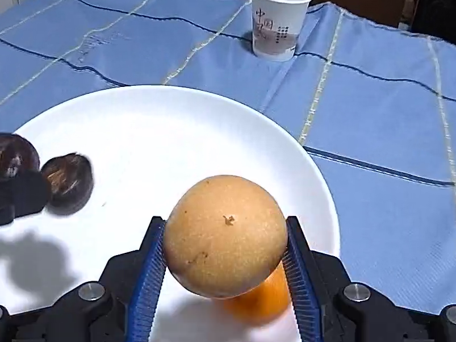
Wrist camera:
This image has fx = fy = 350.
(1) By the rule that equal-sized things look smaller with distance, which of two equal-sized objects at these positions would seem smallest, the pale round fruit near (225,233) or the orange near (263,303)?
Solution: The orange.
(2) If you set aside whichever of the orange near (263,303) and the pale round fruit near (225,233) is farther from the camera, is the orange near (263,303) what remains?
Solution: No.
